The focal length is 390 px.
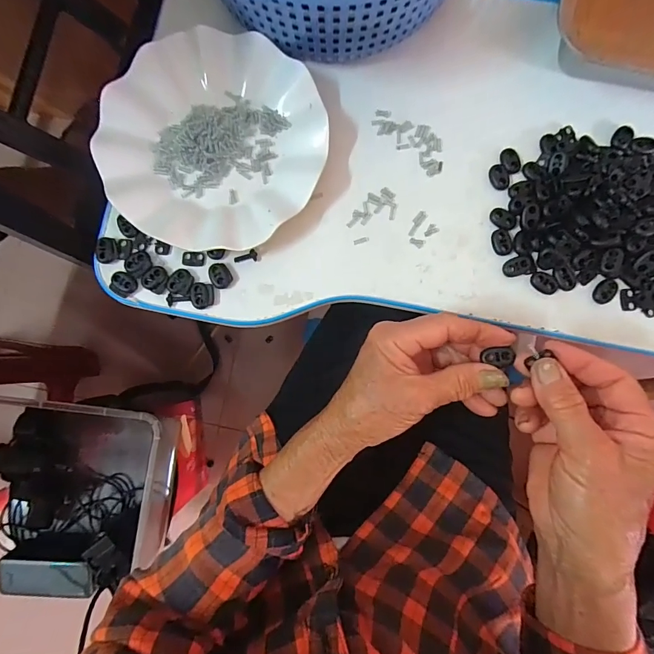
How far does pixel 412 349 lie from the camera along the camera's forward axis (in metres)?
0.263

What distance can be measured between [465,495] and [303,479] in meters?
0.198

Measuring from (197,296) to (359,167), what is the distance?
6.81 inches

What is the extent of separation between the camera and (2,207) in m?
0.690

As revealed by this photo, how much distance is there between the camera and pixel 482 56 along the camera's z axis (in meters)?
0.342

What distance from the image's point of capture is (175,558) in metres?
0.301

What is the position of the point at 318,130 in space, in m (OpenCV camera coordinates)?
(-0.007, -0.159, 0.319)

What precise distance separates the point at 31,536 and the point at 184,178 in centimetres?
63.3

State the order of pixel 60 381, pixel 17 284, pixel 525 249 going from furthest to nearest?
pixel 17 284 > pixel 60 381 > pixel 525 249

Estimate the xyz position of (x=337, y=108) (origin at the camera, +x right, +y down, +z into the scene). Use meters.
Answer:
(0.009, -0.190, 0.341)

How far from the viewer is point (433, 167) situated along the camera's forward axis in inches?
13.10

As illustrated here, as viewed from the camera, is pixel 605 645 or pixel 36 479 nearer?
pixel 605 645

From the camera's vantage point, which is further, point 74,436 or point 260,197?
point 74,436

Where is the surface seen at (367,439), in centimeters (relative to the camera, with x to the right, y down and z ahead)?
(2.8, 7.7, 27.0)

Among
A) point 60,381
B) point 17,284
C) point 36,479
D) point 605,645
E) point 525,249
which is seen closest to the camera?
point 605,645

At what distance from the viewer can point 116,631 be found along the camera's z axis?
10.49 inches

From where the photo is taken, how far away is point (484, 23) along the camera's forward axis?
13.79 inches

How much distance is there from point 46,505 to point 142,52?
0.616m

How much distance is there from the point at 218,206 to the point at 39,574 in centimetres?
61.9

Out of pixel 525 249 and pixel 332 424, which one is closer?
pixel 332 424

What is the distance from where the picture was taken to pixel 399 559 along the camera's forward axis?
1.131 feet

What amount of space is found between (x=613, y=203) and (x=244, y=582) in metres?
0.404

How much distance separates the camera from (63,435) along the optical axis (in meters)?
0.613
